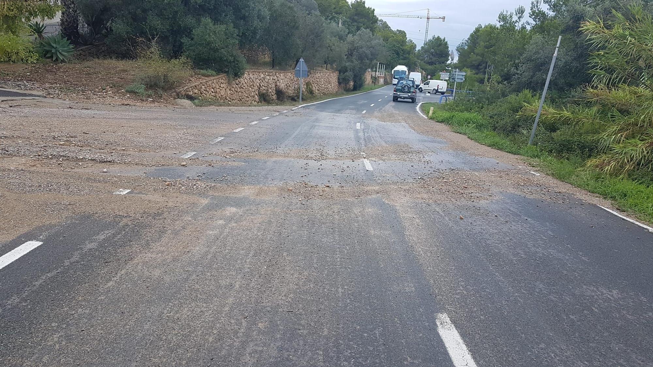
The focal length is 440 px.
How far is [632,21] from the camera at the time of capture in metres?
13.2

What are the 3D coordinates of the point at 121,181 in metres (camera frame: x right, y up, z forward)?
(-3.35, 0.03, 7.22)

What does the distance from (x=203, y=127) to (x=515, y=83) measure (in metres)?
16.8

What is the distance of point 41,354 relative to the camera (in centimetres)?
300

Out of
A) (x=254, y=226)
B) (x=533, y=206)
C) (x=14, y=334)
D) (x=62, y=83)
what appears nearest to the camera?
(x=14, y=334)

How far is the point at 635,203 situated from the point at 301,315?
289 inches

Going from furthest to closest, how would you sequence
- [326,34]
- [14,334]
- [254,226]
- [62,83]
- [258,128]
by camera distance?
[326,34] > [62,83] > [258,128] > [254,226] > [14,334]

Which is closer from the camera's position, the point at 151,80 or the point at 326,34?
the point at 151,80

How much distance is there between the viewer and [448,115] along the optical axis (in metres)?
23.3

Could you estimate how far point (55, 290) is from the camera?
3.79m

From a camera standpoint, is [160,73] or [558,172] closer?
[558,172]

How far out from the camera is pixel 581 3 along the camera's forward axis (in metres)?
20.9

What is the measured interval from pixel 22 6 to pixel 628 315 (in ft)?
67.5

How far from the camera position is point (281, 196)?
23.4 ft

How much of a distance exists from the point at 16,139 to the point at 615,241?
11.2 meters

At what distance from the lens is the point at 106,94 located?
1889cm

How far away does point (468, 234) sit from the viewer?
5.83 m

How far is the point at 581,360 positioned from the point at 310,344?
2.00 m

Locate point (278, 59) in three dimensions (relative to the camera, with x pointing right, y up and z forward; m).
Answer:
(-3.98, 10.19, 36.22)

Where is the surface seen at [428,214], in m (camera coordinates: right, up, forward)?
(1.53, -0.46, 6.61)

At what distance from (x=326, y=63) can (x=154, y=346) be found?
163 ft

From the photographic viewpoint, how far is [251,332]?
133 inches

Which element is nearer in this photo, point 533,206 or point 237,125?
point 533,206
